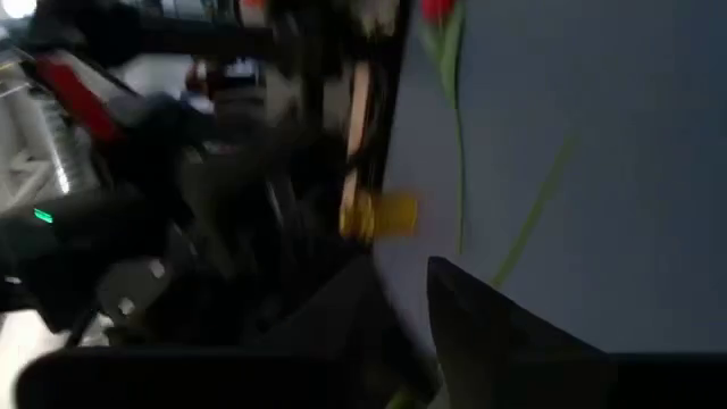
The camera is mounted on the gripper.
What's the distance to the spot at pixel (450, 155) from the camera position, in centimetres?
about 44.1 cm
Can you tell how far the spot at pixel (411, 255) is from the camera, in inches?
about 21.6 in
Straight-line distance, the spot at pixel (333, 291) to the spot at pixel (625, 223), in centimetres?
about 25.5 cm
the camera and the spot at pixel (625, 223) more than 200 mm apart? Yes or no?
yes
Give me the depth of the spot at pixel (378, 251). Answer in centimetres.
about 66.5 cm
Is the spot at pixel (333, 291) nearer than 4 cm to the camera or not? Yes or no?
no
